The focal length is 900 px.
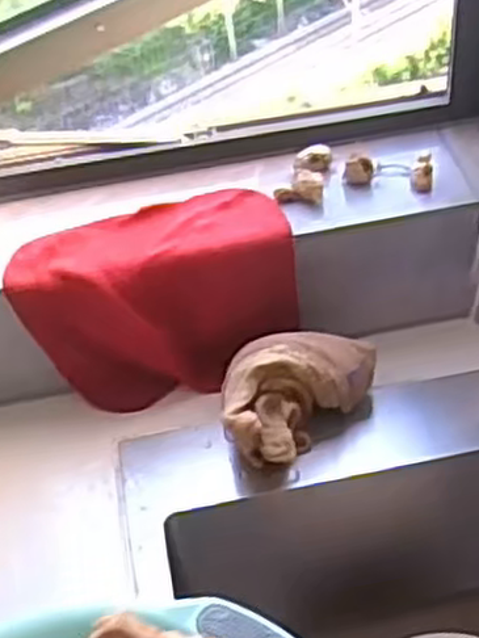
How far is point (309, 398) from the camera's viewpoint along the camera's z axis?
0.642 metres

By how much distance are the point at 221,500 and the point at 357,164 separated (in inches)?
10.62

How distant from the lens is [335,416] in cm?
66.1

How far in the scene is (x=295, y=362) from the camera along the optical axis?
61.5 centimetres

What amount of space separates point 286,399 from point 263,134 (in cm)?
23.8

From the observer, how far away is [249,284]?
0.644 metres

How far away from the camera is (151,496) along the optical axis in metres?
0.636

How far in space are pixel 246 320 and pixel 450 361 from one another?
0.182 meters

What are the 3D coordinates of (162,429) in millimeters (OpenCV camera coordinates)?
(-59, 84, 677)

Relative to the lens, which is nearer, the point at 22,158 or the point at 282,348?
the point at 282,348

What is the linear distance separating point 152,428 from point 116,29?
386 mm

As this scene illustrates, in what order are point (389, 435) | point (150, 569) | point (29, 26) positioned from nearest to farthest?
point (150, 569)
point (389, 435)
point (29, 26)

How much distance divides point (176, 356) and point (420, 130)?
0.254m

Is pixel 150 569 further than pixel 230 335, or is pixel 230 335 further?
pixel 230 335

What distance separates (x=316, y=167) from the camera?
2.276 feet

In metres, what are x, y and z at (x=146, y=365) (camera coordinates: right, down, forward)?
(-0.069, 0.035, 0.671)

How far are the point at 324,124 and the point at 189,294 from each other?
19.7 centimetres

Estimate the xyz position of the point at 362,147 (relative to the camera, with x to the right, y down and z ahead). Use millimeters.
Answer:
(96, -132, 706)

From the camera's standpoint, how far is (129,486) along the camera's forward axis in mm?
642

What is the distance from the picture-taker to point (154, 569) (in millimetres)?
581

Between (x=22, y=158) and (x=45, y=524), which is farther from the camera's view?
(x=22, y=158)

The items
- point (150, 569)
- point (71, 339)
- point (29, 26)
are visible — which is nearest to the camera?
point (150, 569)

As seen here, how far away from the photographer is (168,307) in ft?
2.124
